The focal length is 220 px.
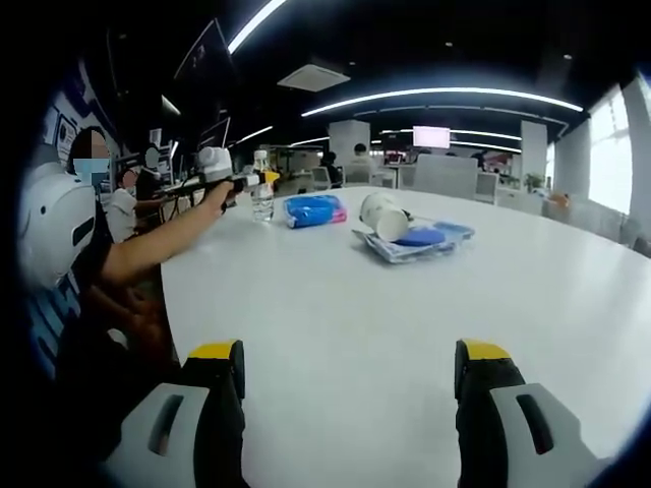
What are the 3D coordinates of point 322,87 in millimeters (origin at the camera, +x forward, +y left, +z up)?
(3565, 460, 3330)

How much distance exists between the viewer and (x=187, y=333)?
0.517 feet

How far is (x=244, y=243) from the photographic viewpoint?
0.392 m

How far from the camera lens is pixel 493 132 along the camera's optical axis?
4045mm

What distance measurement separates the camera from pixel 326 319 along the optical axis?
0.639 feet

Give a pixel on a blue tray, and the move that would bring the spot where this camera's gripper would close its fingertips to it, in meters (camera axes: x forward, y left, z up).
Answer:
(439, 238), offset (0.225, -0.155, 0.072)

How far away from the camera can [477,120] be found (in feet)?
13.454

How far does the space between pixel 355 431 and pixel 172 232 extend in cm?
43.1

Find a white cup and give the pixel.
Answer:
(385, 217)

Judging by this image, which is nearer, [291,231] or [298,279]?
[298,279]

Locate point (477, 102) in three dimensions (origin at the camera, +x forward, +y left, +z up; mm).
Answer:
(3530, -3160, 3484)

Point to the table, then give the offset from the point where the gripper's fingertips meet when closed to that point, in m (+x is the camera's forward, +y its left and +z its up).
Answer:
(407, 315), offset (0.068, -0.049, -0.010)

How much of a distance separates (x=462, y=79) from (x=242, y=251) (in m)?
4.529

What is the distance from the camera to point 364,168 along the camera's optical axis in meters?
3.079

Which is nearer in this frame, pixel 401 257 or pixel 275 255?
pixel 401 257

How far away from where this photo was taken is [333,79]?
3198 mm

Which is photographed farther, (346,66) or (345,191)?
(346,66)

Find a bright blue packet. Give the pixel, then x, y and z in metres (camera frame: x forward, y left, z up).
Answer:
(315, 210), at (0.482, 0.066, 0.084)

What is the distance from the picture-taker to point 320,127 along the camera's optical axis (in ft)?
17.259

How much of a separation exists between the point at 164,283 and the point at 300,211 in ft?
1.051

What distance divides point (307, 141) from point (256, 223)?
5.634m
